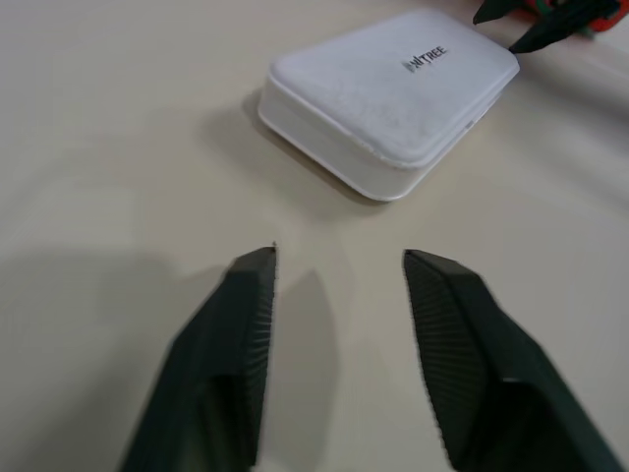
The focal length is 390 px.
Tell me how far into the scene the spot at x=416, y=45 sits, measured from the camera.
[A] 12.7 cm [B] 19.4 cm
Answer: [B] 19.4 cm
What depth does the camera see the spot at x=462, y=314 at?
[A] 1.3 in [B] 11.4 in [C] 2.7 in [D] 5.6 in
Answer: [C] 2.7 in
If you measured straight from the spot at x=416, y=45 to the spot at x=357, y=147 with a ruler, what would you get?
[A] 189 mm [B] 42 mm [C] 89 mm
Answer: [C] 89 mm
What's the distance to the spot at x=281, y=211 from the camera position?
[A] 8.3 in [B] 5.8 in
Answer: [B] 5.8 in
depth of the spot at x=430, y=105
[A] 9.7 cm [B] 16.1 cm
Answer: [B] 16.1 cm
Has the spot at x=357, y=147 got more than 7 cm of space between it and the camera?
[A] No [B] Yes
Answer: [B] Yes
